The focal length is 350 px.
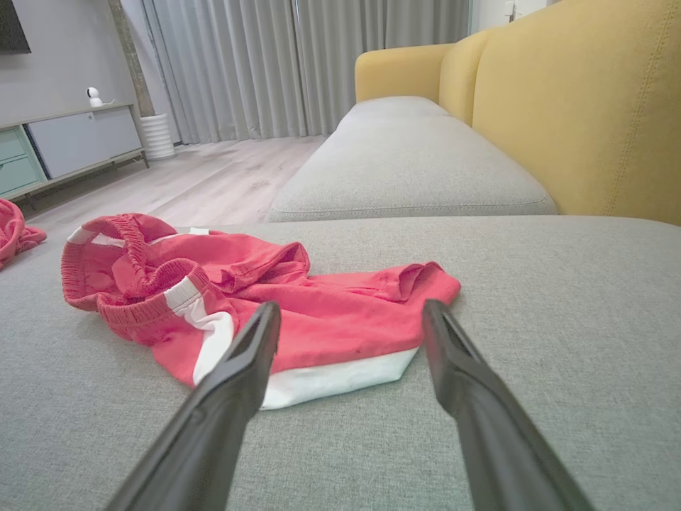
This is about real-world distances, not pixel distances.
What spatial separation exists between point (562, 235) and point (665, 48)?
1.017ft

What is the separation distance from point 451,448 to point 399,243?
234 mm

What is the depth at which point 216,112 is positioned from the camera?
381.4 cm

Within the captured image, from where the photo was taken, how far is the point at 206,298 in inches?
9.77

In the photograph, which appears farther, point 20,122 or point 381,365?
point 20,122

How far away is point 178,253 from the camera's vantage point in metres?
0.32

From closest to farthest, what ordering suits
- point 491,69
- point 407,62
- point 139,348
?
1. point 139,348
2. point 491,69
3. point 407,62

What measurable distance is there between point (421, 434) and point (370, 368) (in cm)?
4.8

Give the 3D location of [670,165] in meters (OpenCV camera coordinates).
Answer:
(0.470, -0.129, 0.485)

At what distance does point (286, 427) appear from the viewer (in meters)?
0.19

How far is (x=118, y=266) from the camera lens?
0.31 m

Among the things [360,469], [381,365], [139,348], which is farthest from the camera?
[139,348]

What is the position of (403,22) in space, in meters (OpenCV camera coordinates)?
(0.564, -2.089, 3.260)

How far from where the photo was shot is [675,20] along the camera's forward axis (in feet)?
1.41

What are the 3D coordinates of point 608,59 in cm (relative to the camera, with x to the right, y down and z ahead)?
(40.0, -29.4, 52.3)

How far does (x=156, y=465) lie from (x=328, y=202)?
0.62 meters

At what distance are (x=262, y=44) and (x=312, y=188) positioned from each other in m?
3.42

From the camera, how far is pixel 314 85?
357.9 cm

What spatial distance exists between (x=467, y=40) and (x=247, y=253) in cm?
187.9

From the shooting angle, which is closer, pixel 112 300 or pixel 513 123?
pixel 112 300

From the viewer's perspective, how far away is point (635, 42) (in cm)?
47.2

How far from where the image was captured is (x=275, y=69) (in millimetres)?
3562

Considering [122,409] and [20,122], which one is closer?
[122,409]
